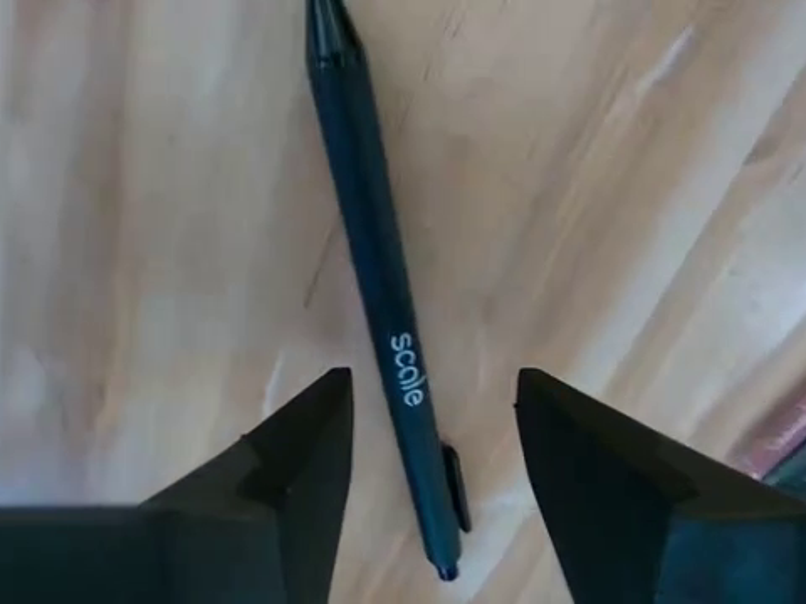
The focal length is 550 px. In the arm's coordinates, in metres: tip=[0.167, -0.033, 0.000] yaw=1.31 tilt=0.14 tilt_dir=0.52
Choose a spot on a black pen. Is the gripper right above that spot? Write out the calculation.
Black pen: pixel (340, 76)
Where the gripper would land: (436, 380)
Offset right in the image ≈ -0.018 m
Offset up in the image ≈ 0.059 m
Image right, in the arm's axes = (cos(yaw), sin(yaw)) = (cos(1.31), sin(1.31)) = (0.258, 0.966)
Image up, in the arm's axes = (-sin(yaw), cos(yaw)) = (-0.966, 0.258)
Move = offset right · image right + offset up · image up = -0.018 · (0.258, 0.966) + 0.059 · (-0.966, 0.258) = (-0.062, -0.002) m
New position = tip + move = (0.167, -0.033) + (-0.062, -0.002) = (0.105, -0.035) m
Distance to move = √((-0.062)² + (-0.002)²) = 0.062 m
Lined up (within 0.02 m)? 0.062 ≥ 0.02, so no
